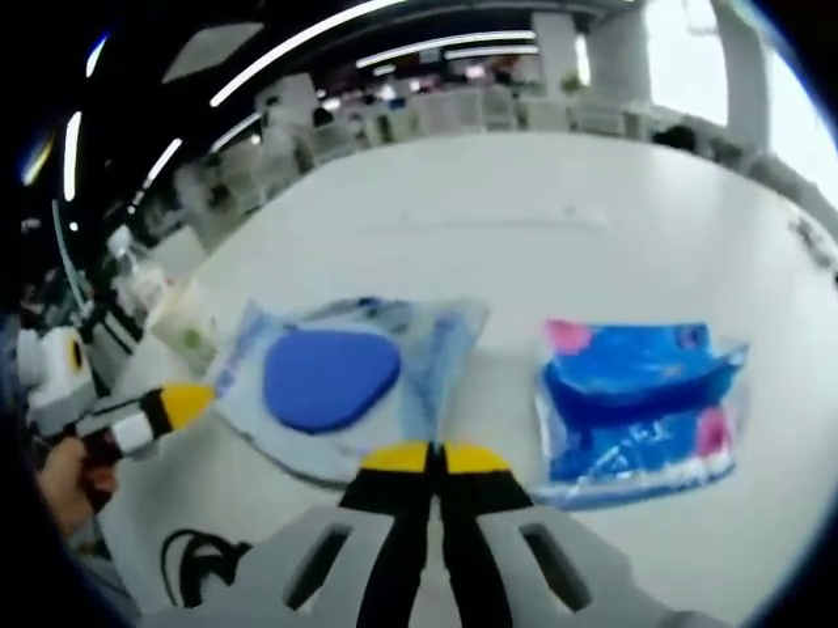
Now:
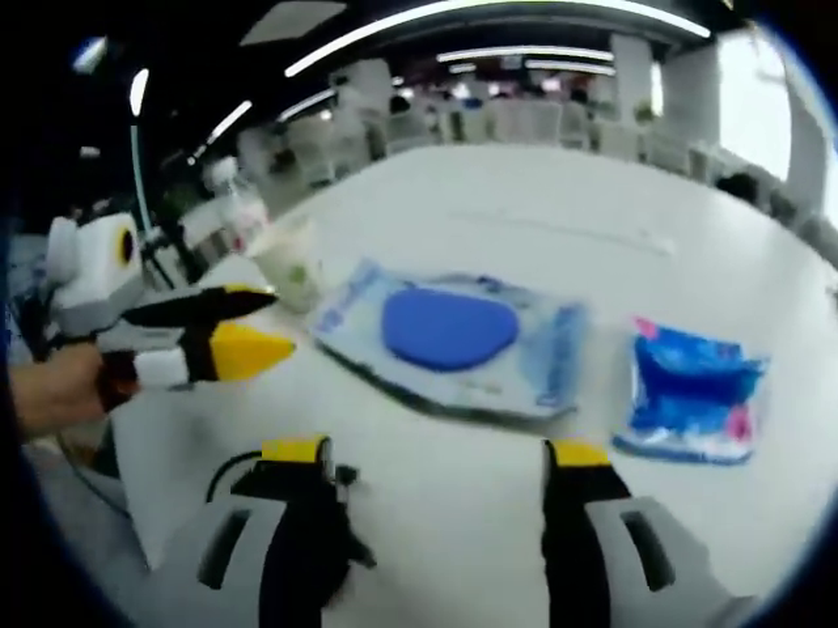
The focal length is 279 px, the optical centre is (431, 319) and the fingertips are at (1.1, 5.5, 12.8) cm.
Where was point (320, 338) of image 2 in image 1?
[213, 405]
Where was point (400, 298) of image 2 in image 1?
[279, 348]
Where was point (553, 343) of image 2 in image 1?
[428, 375]
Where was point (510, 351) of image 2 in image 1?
[391, 394]
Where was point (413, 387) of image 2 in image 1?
[288, 457]
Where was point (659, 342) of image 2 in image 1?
[584, 355]
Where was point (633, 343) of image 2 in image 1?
[541, 367]
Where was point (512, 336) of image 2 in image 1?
[395, 374]
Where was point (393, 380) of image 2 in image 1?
[270, 450]
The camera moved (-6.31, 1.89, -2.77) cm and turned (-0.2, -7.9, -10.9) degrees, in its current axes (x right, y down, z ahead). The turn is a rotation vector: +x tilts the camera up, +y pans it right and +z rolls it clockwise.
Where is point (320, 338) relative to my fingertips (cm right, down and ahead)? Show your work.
In image 1: (213, 405)
Lens distortion: too large to triangulate
Estimated depth ≈ 21.2 cm
Right of the camera ≈ -9.0 cm
Down from the camera ≈ 1.5 cm
Offset = (right, down, depth) - fingertips = (-9.0, 1.5, 21.2) - (1.1, 5.5, 12.8) = (-10.1, -4.0, 8.4) cm
Between the fingers? no
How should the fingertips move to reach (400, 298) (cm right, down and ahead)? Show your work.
In image 1: (279, 348)
Lens distortion: too large to triangulate
Estimated depth ≈ 23.4 cm
Right of the camera = (x - centre x) × depth / focal length = (400 - 431) × 23.4 / 279 = -2.6 cm
Down from the camera = (y - centre y) × depth / focal length = (298 - 319) × 23.4 / 279 = -1.8 cm
Offset = (right, down, depth) - fingertips = (-2.6, -1.8, 23.4) - (1.1, 5.5, 12.8) = (-3.7, -7.3, 10.6) cm
Between the fingers? no
